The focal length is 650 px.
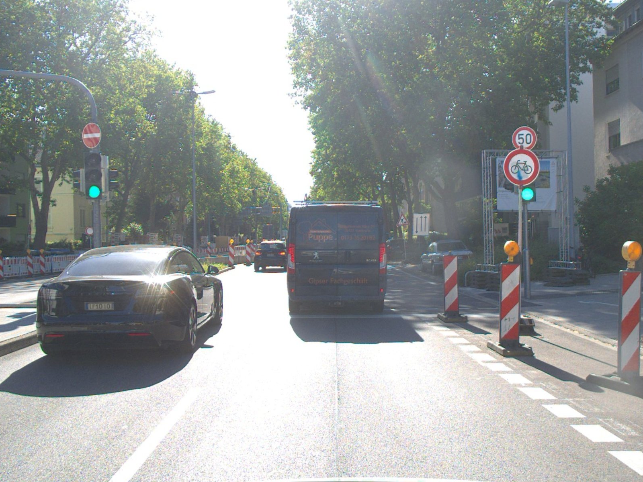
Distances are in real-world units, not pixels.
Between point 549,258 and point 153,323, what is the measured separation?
17301mm

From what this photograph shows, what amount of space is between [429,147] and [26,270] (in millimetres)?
24103

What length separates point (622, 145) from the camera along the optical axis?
108 feet

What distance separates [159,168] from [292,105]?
28581 millimetres

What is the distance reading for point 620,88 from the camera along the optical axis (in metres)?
35.4

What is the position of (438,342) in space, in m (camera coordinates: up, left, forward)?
(-1.43, -1.71, 9.48)

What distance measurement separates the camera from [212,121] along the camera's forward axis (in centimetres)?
7356

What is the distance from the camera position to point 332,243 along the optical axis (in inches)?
496

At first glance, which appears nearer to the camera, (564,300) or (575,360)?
(575,360)

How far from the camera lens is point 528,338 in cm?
994

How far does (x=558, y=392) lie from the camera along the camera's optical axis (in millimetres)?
6479

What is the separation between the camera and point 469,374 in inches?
289

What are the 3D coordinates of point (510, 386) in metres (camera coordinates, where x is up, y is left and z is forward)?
(-1.45, -1.98, 6.75)

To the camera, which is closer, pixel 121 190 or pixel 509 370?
pixel 509 370

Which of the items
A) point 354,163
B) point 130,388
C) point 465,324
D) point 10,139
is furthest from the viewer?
point 10,139

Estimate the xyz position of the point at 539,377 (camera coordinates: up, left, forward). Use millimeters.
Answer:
(-1450, -2426, 7157)

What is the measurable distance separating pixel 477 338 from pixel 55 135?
3925 centimetres

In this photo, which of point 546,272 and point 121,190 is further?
point 121,190

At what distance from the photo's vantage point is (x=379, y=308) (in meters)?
13.2

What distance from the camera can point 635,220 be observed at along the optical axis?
24.5 metres

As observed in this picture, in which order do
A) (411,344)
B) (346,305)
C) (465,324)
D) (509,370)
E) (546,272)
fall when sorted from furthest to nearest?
1. (546,272)
2. (346,305)
3. (465,324)
4. (411,344)
5. (509,370)

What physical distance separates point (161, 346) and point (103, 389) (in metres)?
0.99

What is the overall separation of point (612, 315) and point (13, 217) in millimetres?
58590
